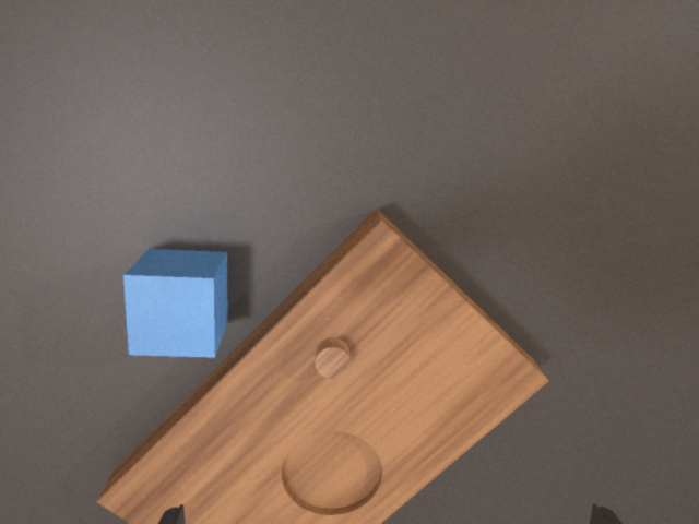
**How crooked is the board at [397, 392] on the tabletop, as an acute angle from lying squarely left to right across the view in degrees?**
46

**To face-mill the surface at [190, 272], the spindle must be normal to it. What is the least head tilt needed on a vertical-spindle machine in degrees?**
89

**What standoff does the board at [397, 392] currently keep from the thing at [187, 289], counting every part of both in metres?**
0.009

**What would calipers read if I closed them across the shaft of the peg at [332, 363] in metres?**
0.012

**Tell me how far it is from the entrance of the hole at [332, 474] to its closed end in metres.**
0.004

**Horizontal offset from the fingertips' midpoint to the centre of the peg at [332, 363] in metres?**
0.018

